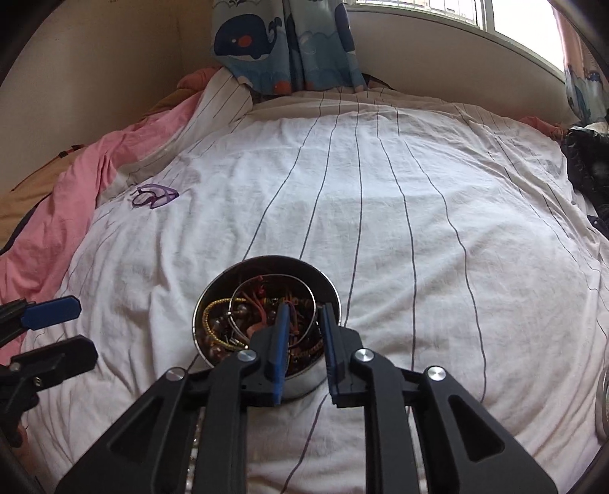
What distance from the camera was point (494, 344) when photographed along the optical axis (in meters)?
0.122

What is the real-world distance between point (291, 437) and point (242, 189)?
0.985 ft

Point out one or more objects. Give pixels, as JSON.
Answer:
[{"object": "thin silver bangle", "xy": [272, 308]}]

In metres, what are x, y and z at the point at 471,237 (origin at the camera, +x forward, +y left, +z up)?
(0.203, -0.175, 0.019)

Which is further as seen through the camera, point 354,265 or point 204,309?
point 354,265

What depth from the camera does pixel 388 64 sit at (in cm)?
63.8

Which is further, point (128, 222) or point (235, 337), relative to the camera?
point (128, 222)

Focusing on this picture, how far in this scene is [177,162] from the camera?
0.458 m

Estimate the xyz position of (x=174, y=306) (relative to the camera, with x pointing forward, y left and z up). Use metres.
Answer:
(0.174, 0.112, -0.044)

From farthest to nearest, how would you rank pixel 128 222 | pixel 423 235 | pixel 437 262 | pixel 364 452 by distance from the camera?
1. pixel 128 222
2. pixel 423 235
3. pixel 437 262
4. pixel 364 452

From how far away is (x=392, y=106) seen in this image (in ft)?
1.923

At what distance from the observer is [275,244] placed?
24.3 cm

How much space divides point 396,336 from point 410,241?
0.346 ft

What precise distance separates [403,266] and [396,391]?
0.159 meters

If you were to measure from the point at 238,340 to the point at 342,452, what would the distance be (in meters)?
0.100

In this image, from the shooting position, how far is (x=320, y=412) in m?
0.120

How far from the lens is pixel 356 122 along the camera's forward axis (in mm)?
523

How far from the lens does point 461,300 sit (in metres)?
0.159
